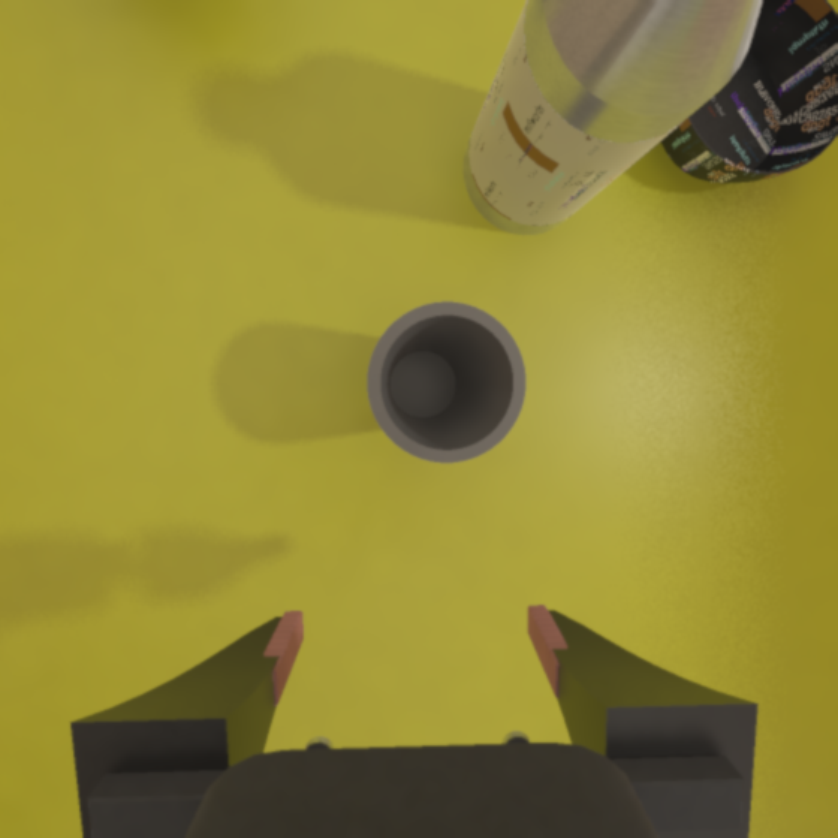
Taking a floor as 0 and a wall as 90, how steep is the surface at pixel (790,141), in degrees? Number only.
68
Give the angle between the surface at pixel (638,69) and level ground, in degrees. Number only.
59
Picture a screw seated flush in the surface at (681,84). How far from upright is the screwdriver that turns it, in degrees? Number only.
59
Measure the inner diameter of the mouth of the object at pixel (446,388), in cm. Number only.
5
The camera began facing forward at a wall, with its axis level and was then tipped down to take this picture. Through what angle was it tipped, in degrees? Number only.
83
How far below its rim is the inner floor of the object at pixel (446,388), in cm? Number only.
7
